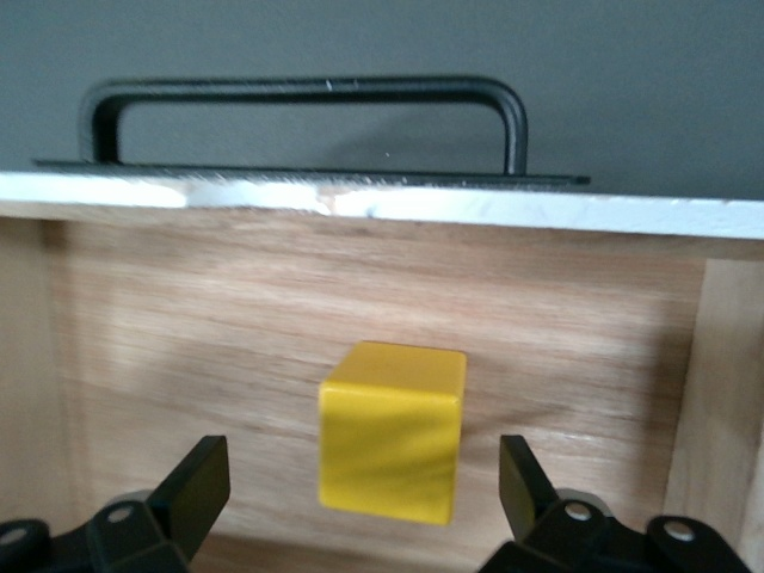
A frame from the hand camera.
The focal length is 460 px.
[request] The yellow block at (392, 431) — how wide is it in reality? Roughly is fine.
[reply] 5 cm or so.
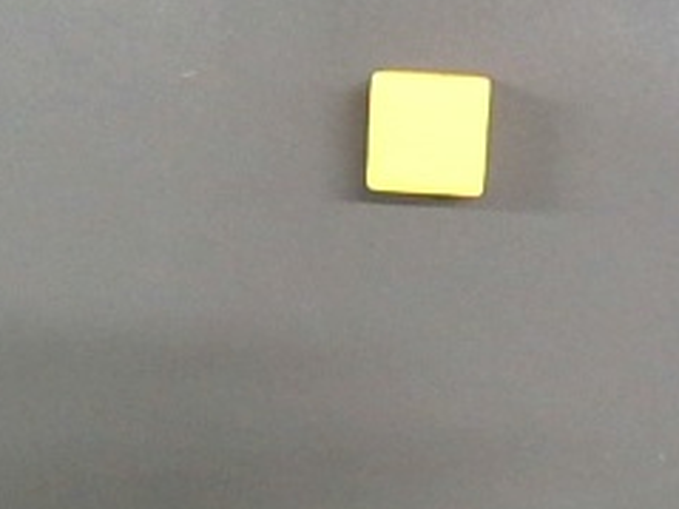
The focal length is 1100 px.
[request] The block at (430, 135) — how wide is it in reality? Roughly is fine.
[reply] 6 cm or so.
